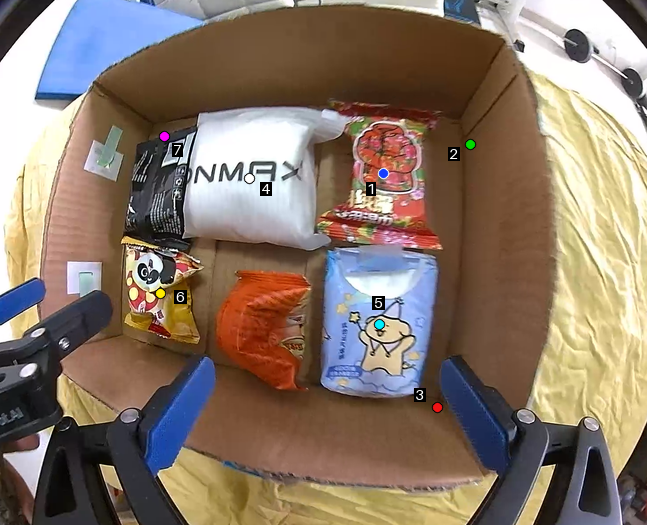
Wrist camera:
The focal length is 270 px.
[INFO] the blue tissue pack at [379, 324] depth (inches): 6.6
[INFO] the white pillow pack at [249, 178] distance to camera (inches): 6.4
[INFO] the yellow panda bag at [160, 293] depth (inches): 6.8
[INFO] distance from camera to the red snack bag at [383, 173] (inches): 6.7
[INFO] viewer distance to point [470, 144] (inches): 7.0
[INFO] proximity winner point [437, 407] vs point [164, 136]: point [437, 407]
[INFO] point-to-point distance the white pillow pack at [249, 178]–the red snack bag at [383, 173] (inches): 3.4
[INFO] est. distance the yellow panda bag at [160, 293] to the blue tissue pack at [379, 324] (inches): 6.2
